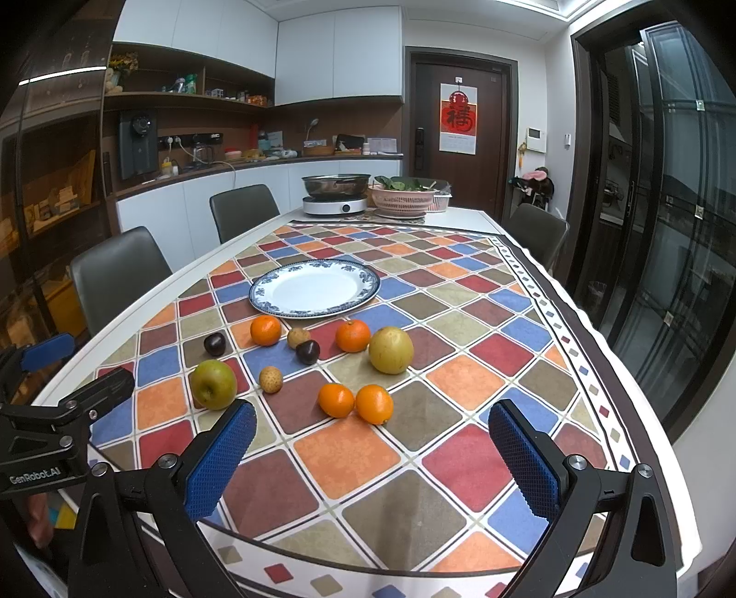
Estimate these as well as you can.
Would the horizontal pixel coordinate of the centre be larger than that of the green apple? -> yes
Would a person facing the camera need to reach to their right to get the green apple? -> yes
